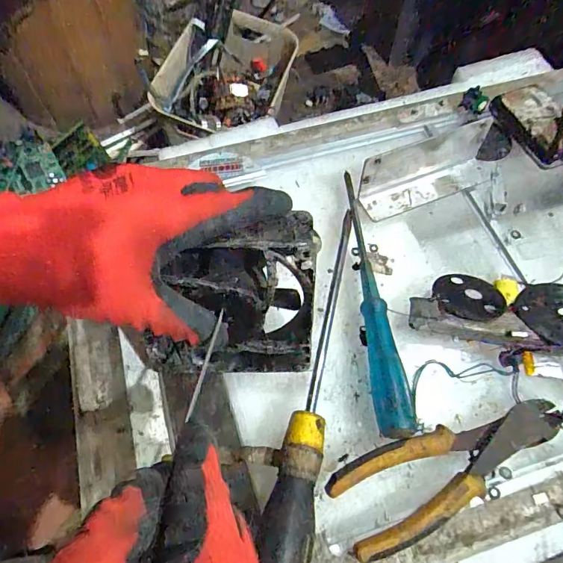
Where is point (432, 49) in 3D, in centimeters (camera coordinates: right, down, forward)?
(34.6, -53.0, 96.4)

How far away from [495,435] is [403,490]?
75 mm

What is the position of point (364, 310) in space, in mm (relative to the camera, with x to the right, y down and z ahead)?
(68, 23, 344)

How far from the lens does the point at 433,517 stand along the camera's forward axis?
272 millimetres

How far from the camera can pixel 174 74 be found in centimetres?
75.3

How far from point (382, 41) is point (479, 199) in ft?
2.510

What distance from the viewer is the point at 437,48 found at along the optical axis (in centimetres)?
95.8

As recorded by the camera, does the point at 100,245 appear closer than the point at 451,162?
Yes

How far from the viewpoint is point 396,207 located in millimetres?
407

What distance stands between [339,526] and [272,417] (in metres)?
0.087

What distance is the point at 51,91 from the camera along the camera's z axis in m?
0.807

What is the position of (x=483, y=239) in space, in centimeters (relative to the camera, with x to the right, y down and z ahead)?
(18.7, -3.9, 39.1)

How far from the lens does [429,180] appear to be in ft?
1.361

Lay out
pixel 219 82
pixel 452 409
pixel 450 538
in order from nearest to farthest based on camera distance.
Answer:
pixel 450 538, pixel 452 409, pixel 219 82

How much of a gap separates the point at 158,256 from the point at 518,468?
0.963ft

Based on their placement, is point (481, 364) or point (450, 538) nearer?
point (450, 538)

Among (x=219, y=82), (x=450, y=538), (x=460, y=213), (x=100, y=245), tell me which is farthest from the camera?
(x=219, y=82)

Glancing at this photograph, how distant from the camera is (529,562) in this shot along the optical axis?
290 mm

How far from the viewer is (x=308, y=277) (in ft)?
0.848

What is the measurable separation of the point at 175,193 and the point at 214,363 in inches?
5.61

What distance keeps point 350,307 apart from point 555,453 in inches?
7.26

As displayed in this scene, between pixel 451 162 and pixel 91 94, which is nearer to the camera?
pixel 451 162

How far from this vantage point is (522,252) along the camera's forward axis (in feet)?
1.721
